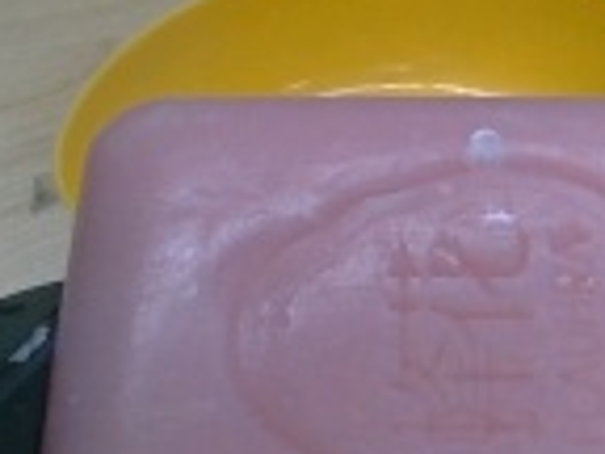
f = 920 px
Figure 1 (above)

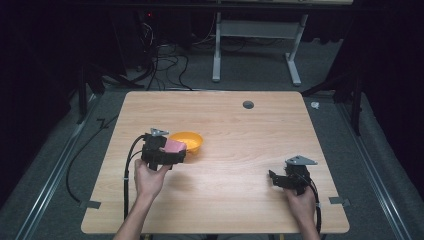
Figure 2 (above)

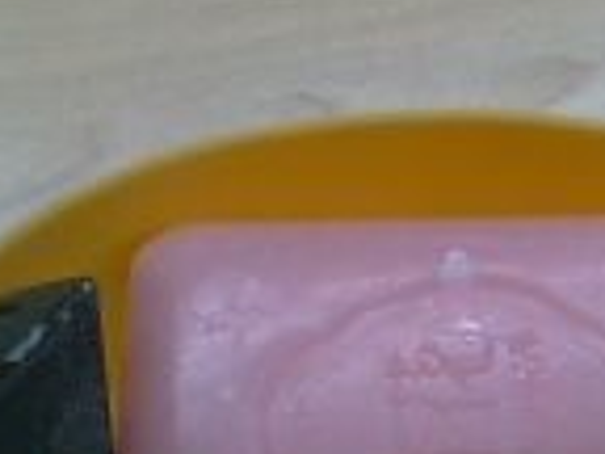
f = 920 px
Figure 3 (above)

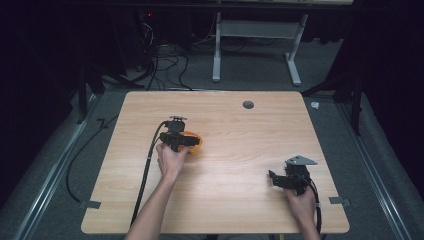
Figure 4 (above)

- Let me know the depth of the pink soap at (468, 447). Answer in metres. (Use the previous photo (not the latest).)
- 0.074 m.
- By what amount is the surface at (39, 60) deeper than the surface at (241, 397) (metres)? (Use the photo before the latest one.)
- 0.100 m.
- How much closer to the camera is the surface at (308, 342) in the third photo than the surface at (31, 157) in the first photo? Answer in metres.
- 0.158 m.
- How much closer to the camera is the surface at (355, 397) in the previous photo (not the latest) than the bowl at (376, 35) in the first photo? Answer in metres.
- 0.137 m.
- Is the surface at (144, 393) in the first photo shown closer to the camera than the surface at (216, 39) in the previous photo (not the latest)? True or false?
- True.
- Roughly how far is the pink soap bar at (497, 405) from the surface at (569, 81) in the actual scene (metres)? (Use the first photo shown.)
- 0.150 m.
